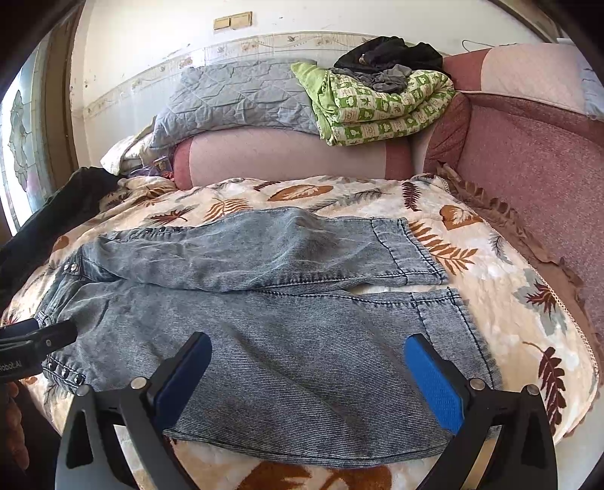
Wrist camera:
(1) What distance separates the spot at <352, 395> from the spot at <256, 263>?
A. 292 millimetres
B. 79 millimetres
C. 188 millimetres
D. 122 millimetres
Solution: C. 188 millimetres
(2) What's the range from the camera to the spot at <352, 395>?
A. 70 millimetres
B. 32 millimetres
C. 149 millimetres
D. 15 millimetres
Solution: C. 149 millimetres
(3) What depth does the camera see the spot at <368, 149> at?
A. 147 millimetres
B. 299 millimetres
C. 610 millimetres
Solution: C. 610 millimetres
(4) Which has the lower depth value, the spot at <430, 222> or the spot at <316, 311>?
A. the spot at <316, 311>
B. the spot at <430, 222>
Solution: A. the spot at <316, 311>
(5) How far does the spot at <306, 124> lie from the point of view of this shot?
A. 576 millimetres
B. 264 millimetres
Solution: A. 576 millimetres
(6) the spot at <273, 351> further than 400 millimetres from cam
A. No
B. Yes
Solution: A. No
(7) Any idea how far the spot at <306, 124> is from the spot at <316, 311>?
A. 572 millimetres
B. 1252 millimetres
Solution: A. 572 millimetres
